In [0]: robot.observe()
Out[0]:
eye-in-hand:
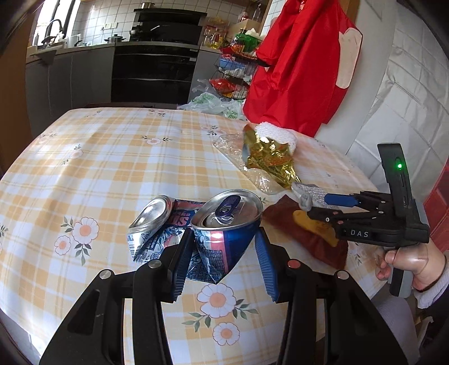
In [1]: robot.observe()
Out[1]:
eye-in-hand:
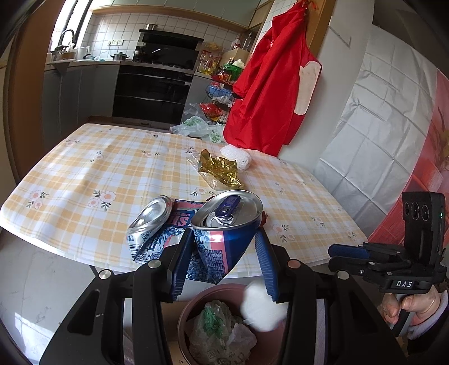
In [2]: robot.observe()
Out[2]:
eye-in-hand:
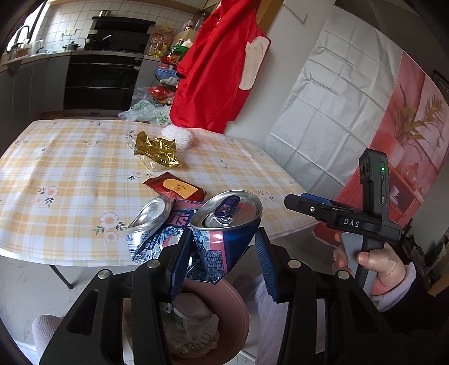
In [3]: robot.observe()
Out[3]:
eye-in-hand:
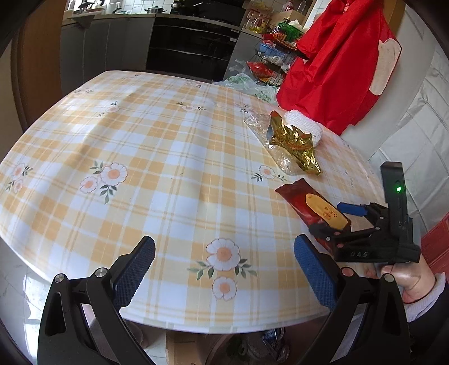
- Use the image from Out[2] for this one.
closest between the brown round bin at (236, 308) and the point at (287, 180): The brown round bin at (236, 308).
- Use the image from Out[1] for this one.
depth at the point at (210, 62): 1720 mm.
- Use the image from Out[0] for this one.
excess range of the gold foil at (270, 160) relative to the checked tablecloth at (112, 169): 65 mm.
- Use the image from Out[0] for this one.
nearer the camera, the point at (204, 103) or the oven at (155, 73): The point at (204, 103).
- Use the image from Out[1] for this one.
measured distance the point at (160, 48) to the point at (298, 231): 2517 mm.
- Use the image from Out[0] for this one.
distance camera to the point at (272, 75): 492 mm.
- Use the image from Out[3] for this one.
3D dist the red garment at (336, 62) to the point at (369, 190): 449 mm.
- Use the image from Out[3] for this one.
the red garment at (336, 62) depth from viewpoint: 369 mm.
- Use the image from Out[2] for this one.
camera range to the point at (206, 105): 720 mm.
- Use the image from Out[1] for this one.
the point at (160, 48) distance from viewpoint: 1628 mm.
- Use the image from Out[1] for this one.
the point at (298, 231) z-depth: 445 mm.
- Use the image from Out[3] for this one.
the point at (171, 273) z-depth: 151 mm.
